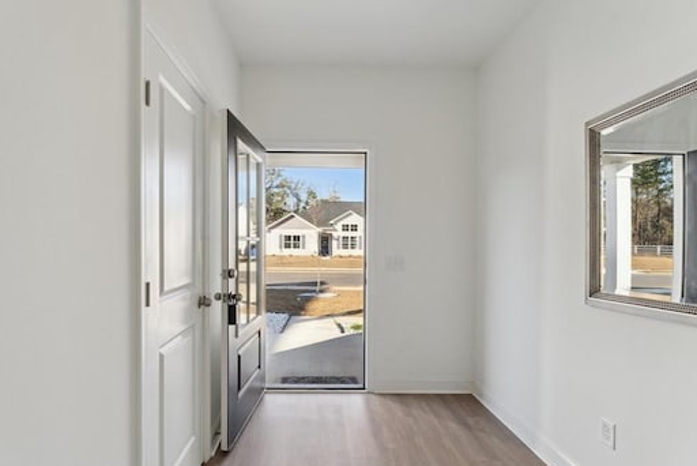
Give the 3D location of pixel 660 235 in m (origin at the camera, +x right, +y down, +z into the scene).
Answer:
(1.19, 0.01, 1.85)

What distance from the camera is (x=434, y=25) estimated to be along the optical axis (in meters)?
3.06

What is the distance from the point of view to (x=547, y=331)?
2660mm

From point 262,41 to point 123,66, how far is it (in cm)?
199

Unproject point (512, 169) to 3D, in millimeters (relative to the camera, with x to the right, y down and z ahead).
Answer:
(1070, -413, 3129)

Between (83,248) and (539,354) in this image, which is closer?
(83,248)

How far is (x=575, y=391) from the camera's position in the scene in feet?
7.81

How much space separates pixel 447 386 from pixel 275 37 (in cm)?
292

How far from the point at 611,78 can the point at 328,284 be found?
3.36m

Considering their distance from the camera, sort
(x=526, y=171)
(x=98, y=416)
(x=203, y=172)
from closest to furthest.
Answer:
(x=98, y=416) → (x=203, y=172) → (x=526, y=171)

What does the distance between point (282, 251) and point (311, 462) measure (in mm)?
2543

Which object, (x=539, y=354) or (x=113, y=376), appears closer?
(x=113, y=376)

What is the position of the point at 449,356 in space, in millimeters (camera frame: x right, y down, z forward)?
(807, 992, 3737)

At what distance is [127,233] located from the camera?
1451 millimetres

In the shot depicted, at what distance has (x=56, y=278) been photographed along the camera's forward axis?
1.03m

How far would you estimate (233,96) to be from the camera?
3.31 metres

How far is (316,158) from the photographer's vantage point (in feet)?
13.8

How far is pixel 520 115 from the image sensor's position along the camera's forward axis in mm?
3020

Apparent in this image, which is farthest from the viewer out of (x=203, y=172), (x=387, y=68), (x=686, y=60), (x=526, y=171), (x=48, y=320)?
(x=387, y=68)

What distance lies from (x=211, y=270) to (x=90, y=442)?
4.70ft

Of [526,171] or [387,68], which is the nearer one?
[526,171]

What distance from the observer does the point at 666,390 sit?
5.94 ft

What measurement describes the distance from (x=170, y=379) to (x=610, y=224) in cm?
205
